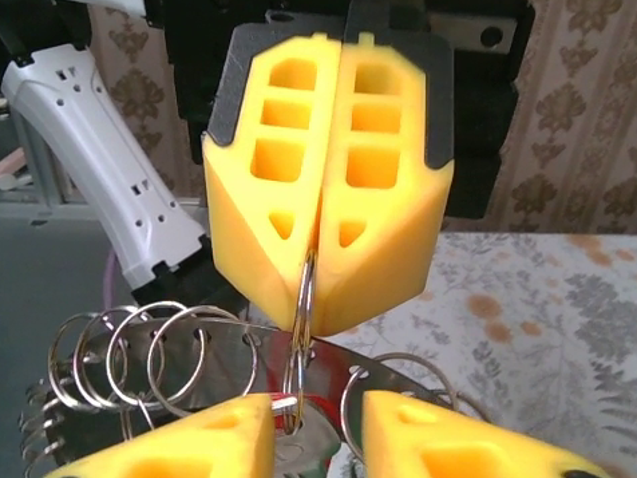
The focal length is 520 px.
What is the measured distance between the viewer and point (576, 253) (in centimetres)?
69.9

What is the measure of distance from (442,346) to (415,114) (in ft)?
1.595

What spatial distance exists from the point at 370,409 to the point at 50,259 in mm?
659

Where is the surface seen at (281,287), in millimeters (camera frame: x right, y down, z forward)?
(-7, 9, 94)

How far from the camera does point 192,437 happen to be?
0.242 ft

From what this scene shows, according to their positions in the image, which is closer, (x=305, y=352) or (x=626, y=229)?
(x=305, y=352)

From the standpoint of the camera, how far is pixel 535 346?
56.7 cm

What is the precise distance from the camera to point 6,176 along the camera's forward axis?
0.768 meters

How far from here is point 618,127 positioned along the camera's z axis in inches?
28.35

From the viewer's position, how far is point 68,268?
0.634 m

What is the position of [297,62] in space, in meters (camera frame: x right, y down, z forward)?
(-0.005, -0.040, 0.118)

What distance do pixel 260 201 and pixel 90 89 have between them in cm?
36.8

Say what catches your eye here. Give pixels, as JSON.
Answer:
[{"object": "silver key", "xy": [323, 453]}]

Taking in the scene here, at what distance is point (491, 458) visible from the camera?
0.069 metres

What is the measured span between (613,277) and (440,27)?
0.628m

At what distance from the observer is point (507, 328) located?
1.921ft

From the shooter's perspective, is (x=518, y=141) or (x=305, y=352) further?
(x=518, y=141)

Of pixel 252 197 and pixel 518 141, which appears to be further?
pixel 518 141
